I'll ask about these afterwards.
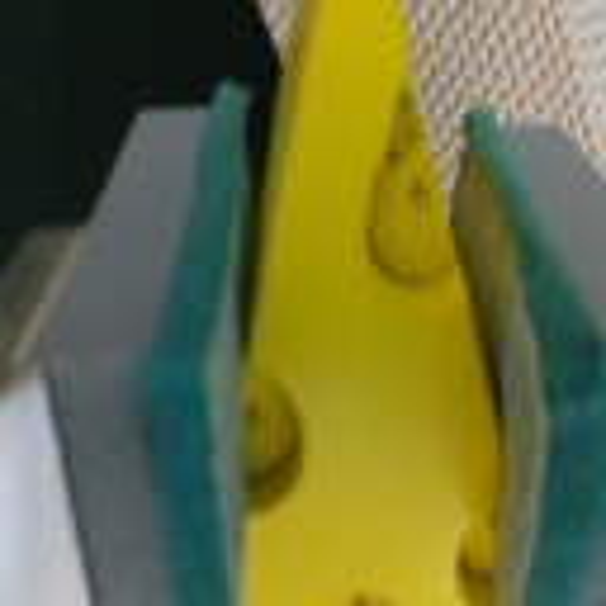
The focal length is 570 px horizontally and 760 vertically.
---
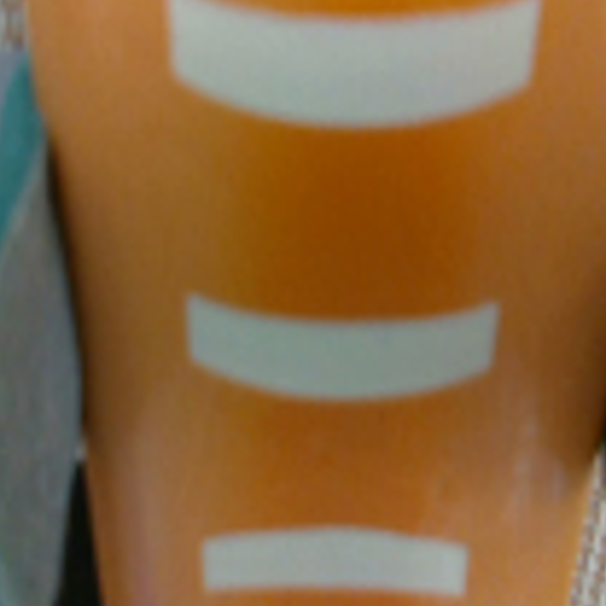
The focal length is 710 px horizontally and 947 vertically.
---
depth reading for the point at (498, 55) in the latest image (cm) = 4.9
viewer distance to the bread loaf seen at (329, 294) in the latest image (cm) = 5.5
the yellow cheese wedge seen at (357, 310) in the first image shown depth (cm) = 6.4
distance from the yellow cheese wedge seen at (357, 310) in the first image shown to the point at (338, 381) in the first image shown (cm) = 0.7
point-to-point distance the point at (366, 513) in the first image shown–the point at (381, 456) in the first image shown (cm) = 0.6
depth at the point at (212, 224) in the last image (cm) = 5.4
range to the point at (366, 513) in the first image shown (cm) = 6.9
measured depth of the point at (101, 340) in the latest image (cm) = 6.4
